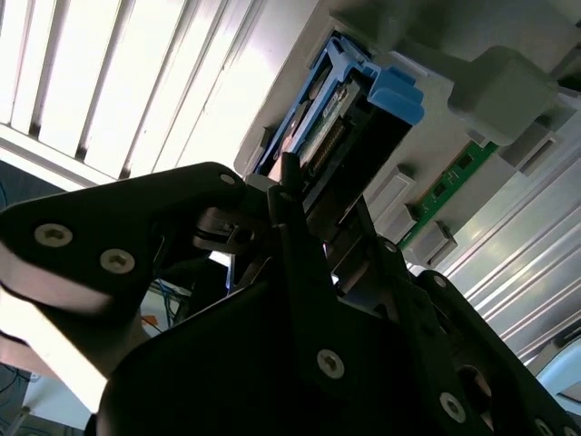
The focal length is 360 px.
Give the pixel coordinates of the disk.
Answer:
(363,101)

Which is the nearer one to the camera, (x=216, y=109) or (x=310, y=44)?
(x=310, y=44)

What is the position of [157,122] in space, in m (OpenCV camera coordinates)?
(-0.109, -0.077, 0.295)

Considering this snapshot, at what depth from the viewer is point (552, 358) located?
0.37m

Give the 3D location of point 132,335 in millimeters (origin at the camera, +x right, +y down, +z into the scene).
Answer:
(-30, 23, 69)

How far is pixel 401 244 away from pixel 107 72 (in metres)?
0.28

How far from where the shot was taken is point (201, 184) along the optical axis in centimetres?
10.3

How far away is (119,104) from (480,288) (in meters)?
0.39

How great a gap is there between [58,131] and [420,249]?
0.33m

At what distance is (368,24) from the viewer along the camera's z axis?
246 millimetres

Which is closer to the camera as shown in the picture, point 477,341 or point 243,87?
point 477,341

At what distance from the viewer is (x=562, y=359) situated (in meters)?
0.36

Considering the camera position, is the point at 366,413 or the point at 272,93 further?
the point at 272,93

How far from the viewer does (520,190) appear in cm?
31.3

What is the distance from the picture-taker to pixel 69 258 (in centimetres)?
6.5

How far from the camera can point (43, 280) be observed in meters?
0.06

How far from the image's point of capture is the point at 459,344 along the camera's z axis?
10.5 centimetres

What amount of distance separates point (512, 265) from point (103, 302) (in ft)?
1.28
